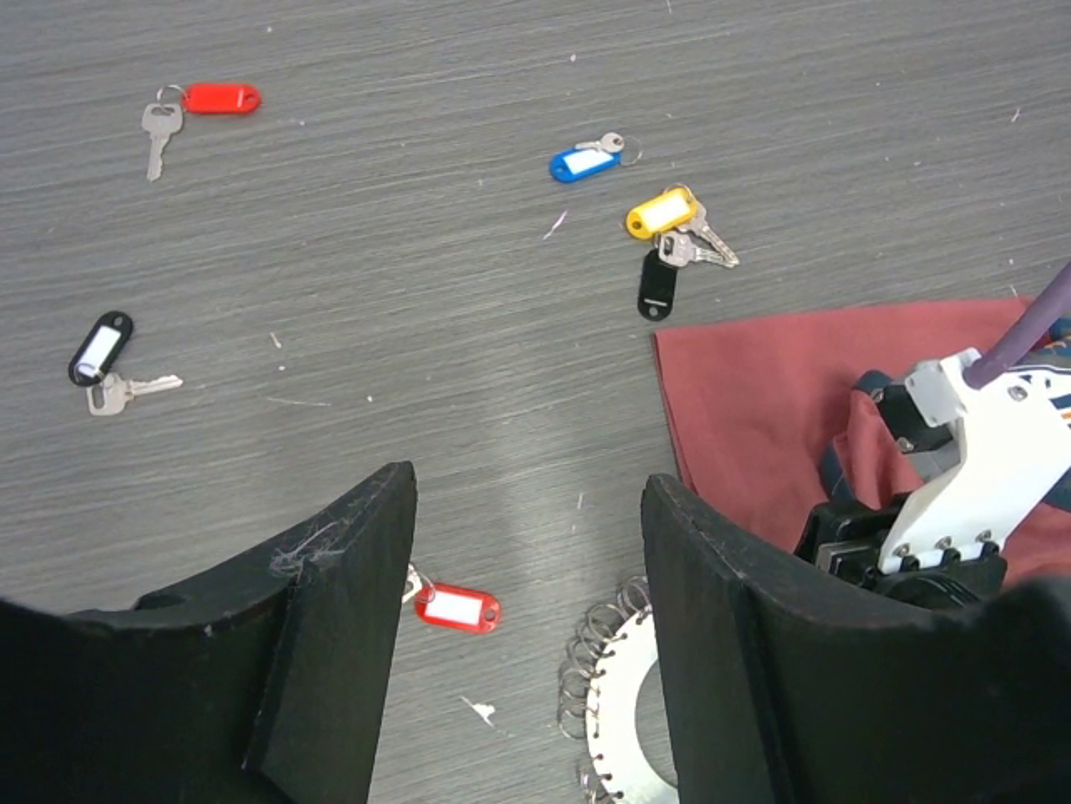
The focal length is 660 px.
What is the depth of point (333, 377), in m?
0.390
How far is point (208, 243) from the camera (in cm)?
40.0
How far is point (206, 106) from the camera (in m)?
0.411
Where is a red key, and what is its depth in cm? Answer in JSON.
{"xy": [206, 99], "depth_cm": 41.1}
